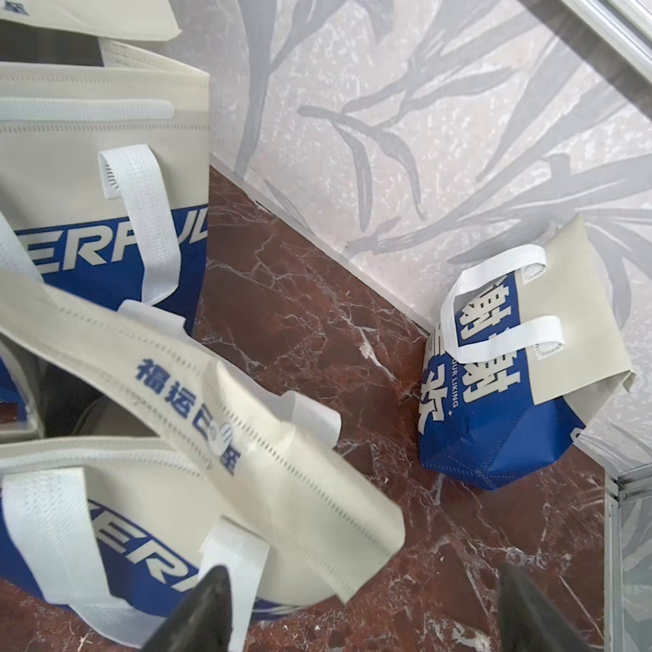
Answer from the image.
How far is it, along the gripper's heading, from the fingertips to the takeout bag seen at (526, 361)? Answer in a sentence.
The forward distance from the fingertips along the tool axis to the takeout bag seen at (526, 361) is 27.7 centimeters.
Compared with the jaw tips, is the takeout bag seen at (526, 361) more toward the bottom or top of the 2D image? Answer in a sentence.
The takeout bag seen at (526, 361) is nearer the top of the 2D image than the jaw tips.
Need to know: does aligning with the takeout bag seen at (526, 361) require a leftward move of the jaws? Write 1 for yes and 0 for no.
0
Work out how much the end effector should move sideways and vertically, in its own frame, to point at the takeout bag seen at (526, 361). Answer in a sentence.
Aligning the claw with the takeout bag seen at (526, 361) in the tool frame takes 15.4 centimeters right and 8.6 centimeters down.
